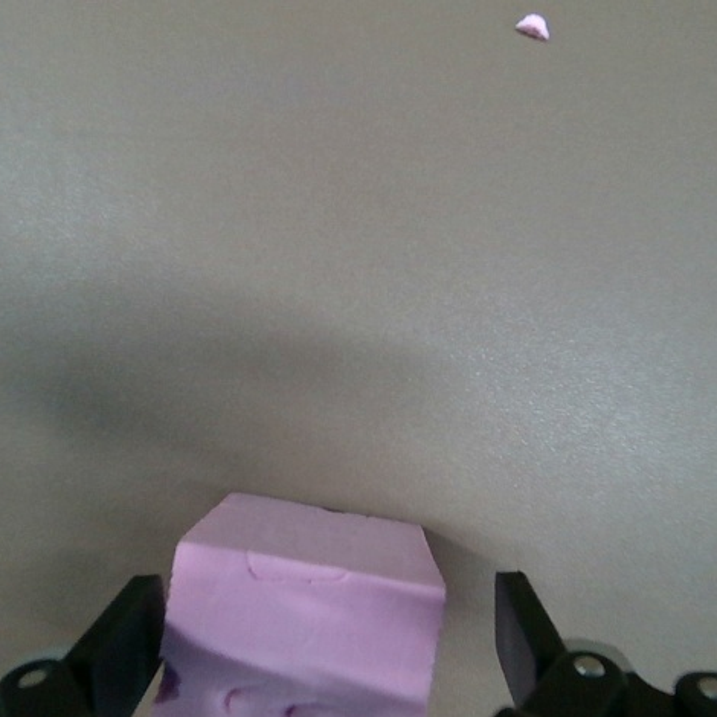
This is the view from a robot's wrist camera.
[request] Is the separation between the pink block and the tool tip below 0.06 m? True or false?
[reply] True.
